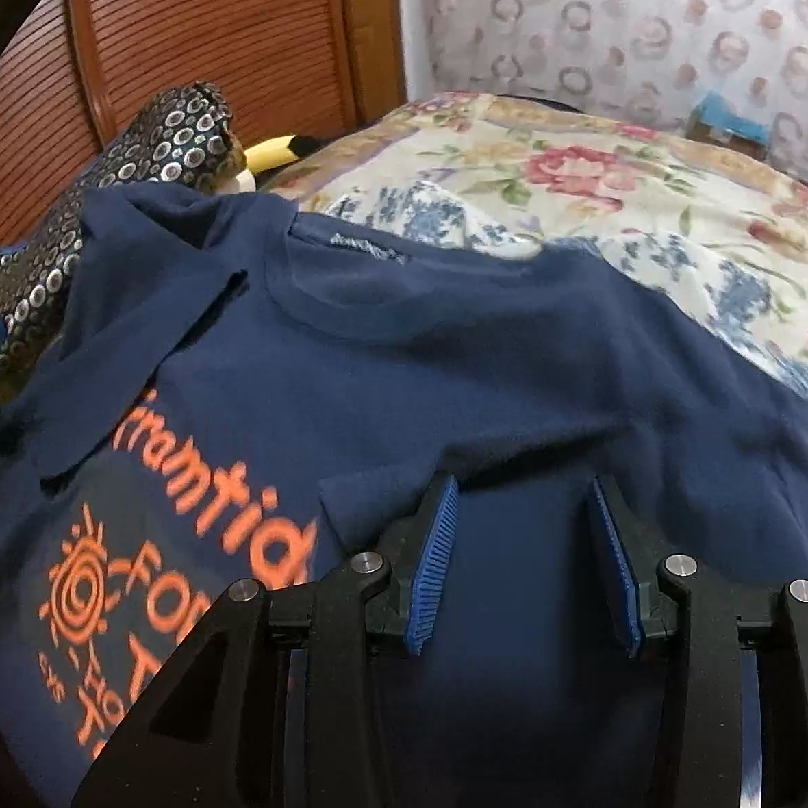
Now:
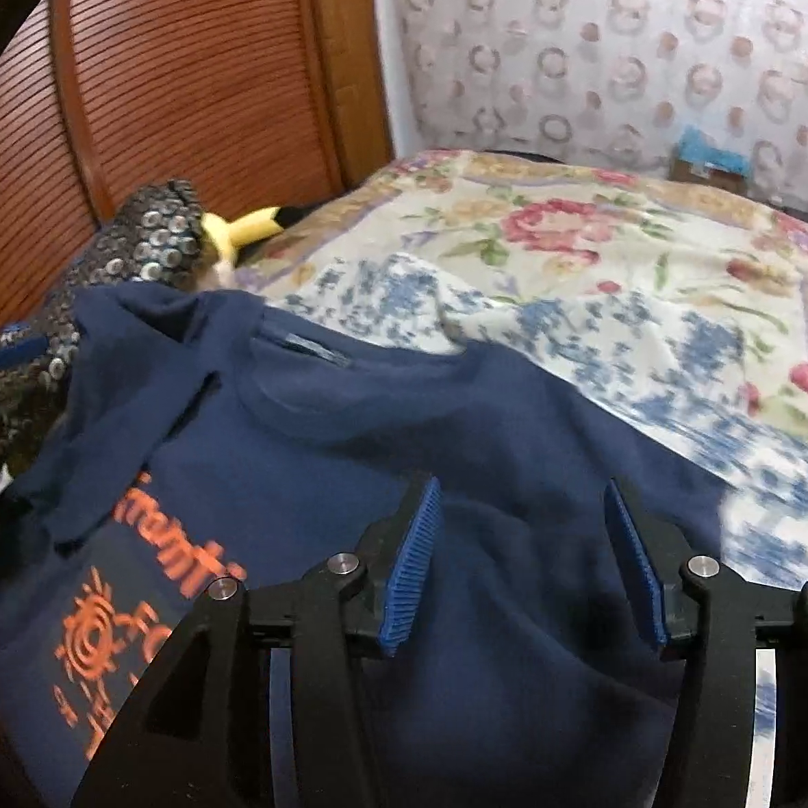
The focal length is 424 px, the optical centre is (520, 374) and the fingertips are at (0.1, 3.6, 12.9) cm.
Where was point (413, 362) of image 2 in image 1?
[478, 263]
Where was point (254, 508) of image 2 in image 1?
[289, 418]
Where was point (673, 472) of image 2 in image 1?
[766, 391]
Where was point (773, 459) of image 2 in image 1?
out of view
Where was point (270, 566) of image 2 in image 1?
[302, 488]
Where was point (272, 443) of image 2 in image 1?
[312, 344]
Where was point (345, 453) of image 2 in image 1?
[398, 352]
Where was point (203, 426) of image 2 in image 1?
[226, 329]
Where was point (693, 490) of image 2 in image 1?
[786, 409]
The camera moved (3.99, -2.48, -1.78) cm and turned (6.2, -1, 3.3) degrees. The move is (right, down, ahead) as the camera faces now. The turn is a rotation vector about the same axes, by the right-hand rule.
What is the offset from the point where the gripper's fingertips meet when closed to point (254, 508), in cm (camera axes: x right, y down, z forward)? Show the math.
Same point in image 1: (289, 418)
Lens distortion: too large to triangulate
Depth ≈ 16.5 cm
Right of the camera ≈ -12.7 cm
Down from the camera ≈ 6.4 cm
Offset = (right, down, depth) − fingertips = (-12.7, 6.4, 16.5) − (0.1, 3.6, 12.9) = (-12.8, 2.8, 3.6) cm
Would the fingertips close on that exact spot? no
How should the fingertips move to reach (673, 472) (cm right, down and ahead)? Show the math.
Same point in image 1: (766, 391)
Lens distortion: too large to triangulate
Depth ≈ 16.4 cm
Right of the camera ≈ 6.3 cm
Down from the camera ≈ 4.1 cm
Offset = (right, down, depth) − fingertips = (6.3, 4.1, 16.4) − (0.1, 3.6, 12.9) = (6.2, 0.5, 3.5) cm
Would the fingertips close on that exact spot? no
